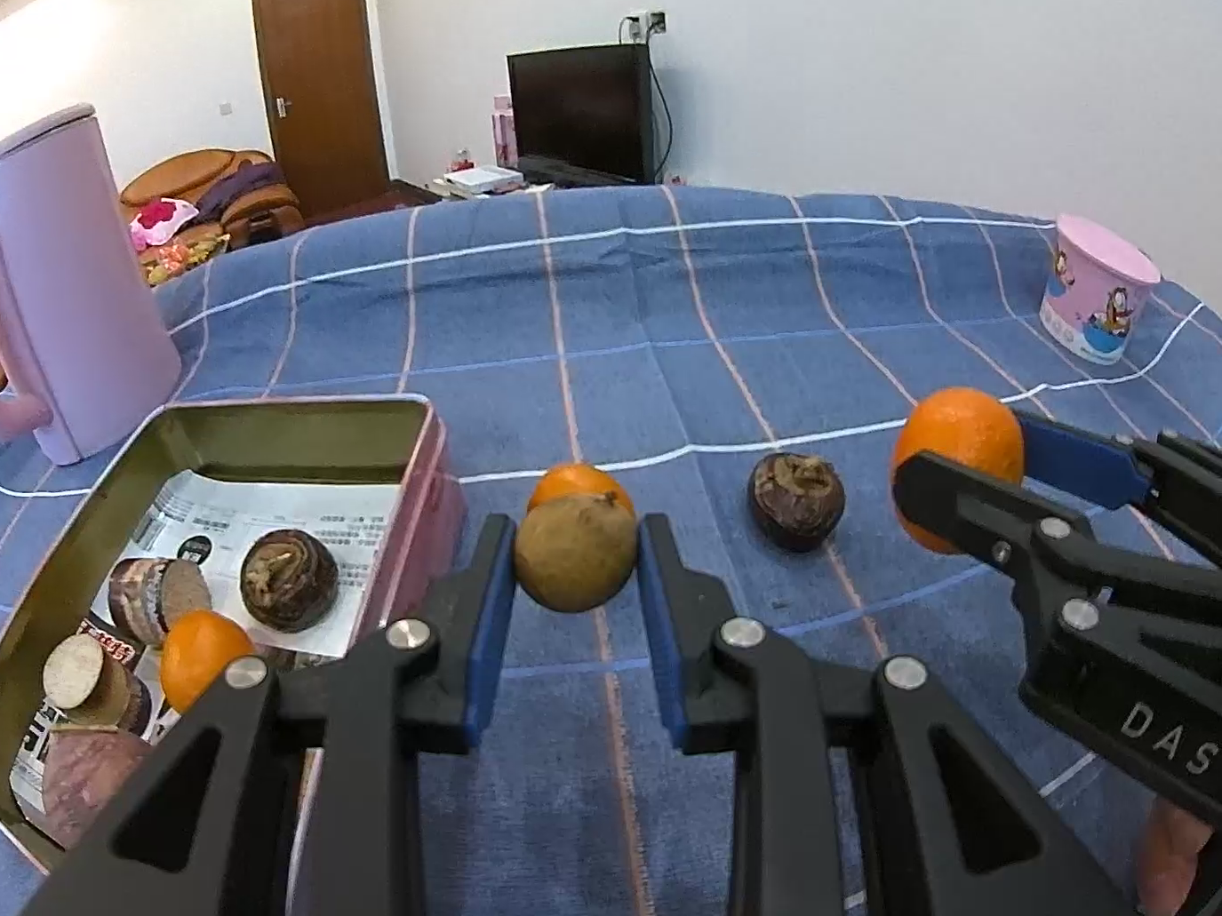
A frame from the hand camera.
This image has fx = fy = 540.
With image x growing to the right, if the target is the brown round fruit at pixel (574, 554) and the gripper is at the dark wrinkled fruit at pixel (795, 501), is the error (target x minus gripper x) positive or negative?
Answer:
Negative.
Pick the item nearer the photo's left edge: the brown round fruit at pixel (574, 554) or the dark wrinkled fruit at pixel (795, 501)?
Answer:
The brown round fruit.
